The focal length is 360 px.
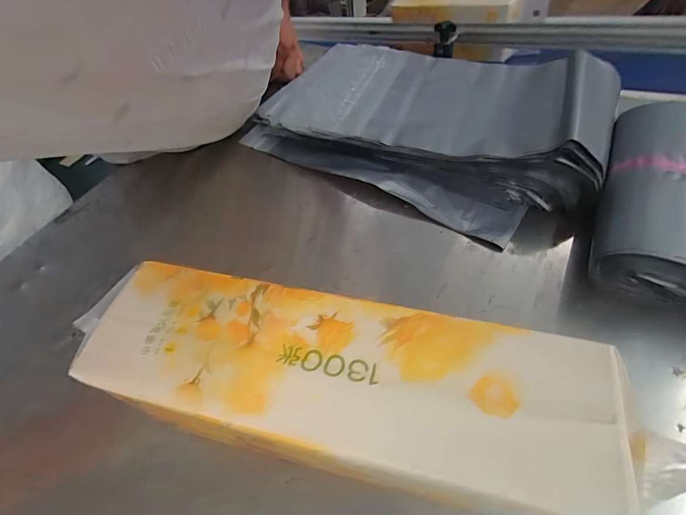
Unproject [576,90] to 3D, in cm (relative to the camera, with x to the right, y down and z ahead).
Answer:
(28.9, -20.7, 44.8)

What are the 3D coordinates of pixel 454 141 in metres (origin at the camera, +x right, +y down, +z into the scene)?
(0.139, -0.146, 0.453)

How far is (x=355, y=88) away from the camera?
55.2 centimetres

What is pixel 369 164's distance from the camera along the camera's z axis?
1.614 ft

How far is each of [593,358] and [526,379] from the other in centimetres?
4.1

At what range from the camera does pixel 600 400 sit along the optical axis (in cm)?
18.9

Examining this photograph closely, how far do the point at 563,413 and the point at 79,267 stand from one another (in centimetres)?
50.0

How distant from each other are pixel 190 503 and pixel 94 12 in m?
0.343

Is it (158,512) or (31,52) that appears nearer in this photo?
(31,52)

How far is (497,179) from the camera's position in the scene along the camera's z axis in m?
0.441

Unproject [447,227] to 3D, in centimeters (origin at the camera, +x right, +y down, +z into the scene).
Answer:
(12.5, -3.6, 43.0)

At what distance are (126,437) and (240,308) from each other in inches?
7.38

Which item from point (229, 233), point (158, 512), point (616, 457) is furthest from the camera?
point (229, 233)

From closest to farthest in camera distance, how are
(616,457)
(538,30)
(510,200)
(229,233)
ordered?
(616,457), (510,200), (229,233), (538,30)

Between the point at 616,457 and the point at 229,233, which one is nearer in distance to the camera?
the point at 616,457

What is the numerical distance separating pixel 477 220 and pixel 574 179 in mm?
113

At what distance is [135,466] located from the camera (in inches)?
11.82

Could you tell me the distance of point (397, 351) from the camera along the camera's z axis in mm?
211

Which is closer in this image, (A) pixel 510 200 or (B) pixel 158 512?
(B) pixel 158 512

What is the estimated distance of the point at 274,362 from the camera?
0.209 meters

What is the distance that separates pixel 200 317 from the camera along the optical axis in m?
0.233

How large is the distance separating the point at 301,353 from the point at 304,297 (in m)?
0.038

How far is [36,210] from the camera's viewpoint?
1.221 m
